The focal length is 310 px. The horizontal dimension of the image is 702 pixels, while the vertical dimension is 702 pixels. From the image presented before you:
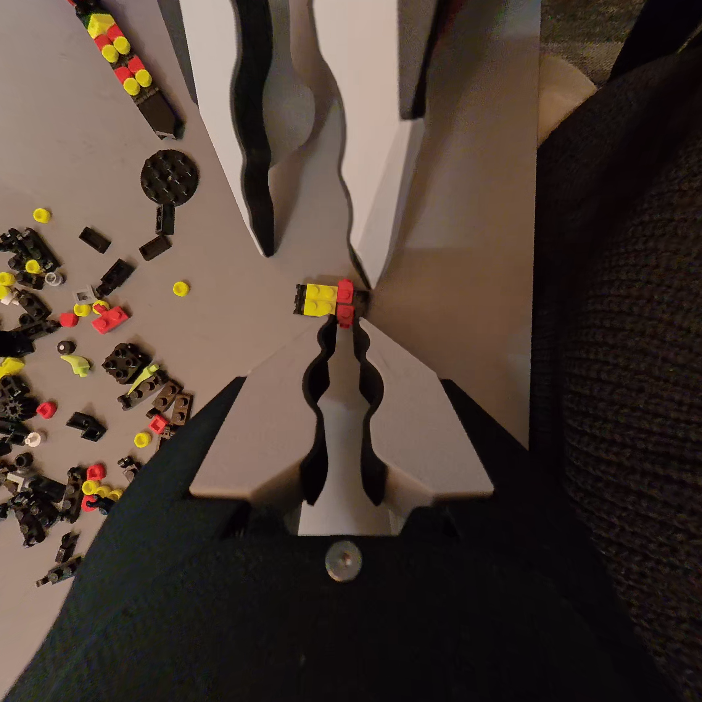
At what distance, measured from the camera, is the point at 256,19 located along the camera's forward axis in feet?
0.332

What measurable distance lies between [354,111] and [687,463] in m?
0.142

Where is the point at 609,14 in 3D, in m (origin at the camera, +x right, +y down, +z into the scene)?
(0.728, -0.950, 0.873)

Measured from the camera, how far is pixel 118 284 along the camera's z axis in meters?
0.172

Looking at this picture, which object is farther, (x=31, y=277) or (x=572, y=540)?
(x=31, y=277)

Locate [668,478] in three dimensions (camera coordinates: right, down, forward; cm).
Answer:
(9.2, 3.7, 9.0)

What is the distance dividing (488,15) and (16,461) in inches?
14.08

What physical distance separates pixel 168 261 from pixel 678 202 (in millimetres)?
228

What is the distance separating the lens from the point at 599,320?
11.4cm

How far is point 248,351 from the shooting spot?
0.168 metres

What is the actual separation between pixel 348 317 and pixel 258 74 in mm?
98

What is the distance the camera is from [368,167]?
10.1 cm

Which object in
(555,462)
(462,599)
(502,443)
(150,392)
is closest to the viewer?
(462,599)

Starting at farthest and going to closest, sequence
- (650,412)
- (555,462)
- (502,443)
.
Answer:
(555,462)
(650,412)
(502,443)

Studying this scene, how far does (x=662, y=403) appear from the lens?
0.315ft

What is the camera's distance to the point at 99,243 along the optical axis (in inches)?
6.87

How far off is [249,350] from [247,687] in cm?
14.3

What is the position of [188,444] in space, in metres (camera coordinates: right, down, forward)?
(-0.039, 0.023, 0.074)

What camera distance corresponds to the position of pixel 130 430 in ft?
0.556

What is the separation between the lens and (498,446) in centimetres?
7.5

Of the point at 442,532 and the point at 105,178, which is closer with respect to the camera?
the point at 442,532

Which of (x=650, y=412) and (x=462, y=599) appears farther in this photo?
(x=650, y=412)

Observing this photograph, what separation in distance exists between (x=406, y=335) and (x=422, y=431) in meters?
0.091
